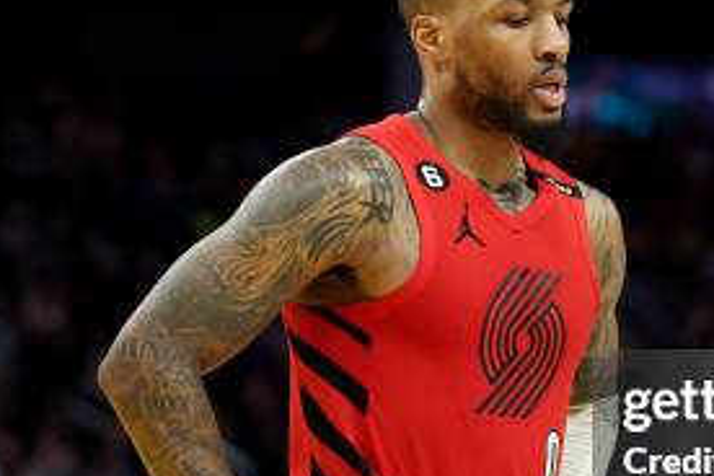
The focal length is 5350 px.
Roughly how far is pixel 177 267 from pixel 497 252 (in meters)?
0.58

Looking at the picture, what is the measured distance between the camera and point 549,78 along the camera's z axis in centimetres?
916

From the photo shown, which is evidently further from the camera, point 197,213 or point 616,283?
point 197,213

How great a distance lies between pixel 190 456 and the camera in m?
8.86

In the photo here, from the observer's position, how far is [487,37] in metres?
9.17

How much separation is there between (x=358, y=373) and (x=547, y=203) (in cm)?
66

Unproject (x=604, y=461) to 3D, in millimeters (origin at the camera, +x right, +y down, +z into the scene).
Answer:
(510, 462, 11039)

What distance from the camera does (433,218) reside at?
9.05 m

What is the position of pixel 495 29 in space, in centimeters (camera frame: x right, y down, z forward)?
(24, -36, 916)

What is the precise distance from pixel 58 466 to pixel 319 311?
26.4 metres

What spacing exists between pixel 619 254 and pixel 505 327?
0.96 m

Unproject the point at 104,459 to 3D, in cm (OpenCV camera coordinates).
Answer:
(-174, 152, 3691)

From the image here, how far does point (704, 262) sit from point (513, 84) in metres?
40.9

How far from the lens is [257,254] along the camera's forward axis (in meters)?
8.84

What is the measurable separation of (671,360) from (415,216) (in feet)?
14.7

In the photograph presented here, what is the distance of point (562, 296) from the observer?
9339 mm

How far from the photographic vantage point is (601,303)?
992cm

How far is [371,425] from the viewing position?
354 inches

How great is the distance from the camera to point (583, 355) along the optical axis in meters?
9.90
